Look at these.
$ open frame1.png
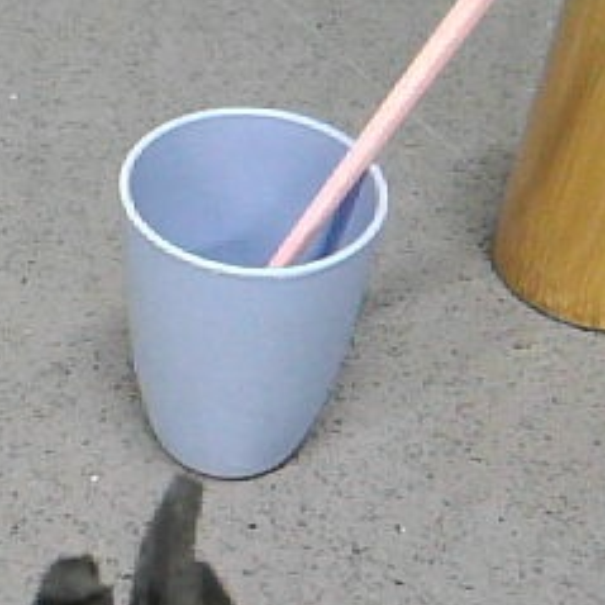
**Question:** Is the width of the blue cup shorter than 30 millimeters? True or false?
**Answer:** False.

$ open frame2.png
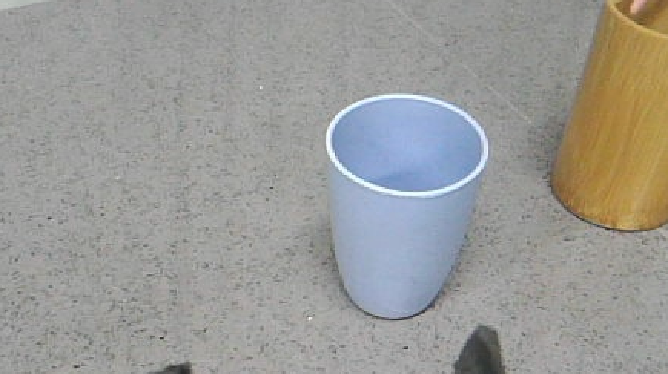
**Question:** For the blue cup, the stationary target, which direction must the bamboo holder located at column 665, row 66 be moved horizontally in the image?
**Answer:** Left.

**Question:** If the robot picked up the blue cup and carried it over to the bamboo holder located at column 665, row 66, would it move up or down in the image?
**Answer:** Up.

